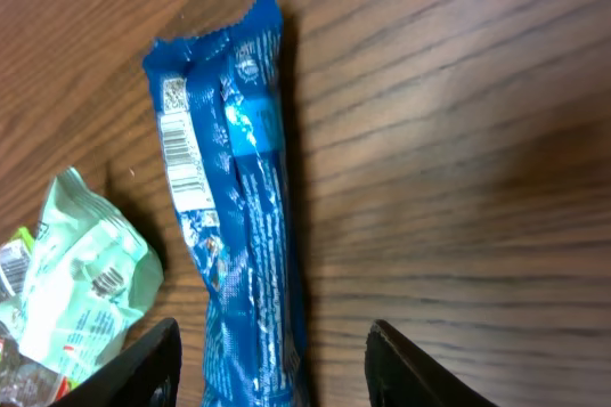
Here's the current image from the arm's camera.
**Counting pixel columns from the left edge, does the blue wrapper come after the middle column?**
no

**Does the right half of the photo contain more or less of the green snack bag at (96, 273) than the left half?**
less

